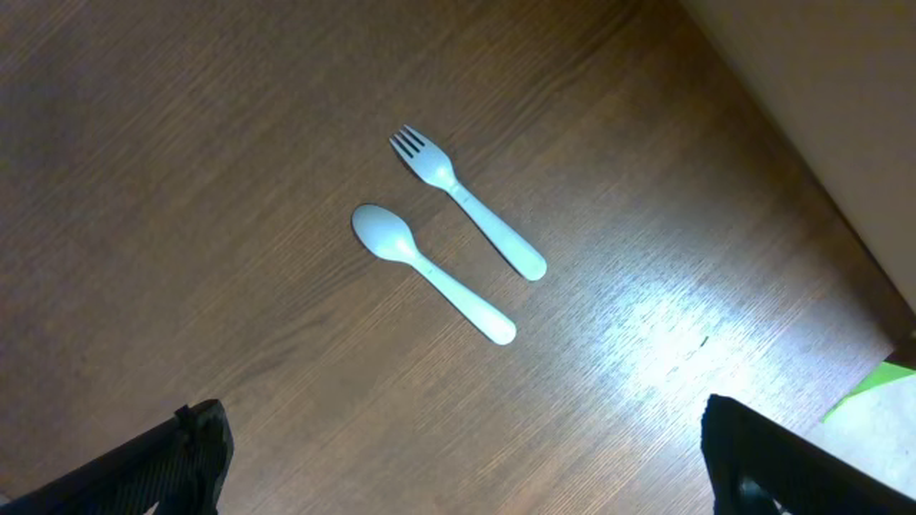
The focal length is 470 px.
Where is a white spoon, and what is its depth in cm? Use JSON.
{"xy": [382, 231], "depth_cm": 35.3}
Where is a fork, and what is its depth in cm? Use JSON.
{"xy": [418, 150], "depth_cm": 35.2}
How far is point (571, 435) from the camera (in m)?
0.397
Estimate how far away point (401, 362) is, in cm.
37.3
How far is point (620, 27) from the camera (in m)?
0.367
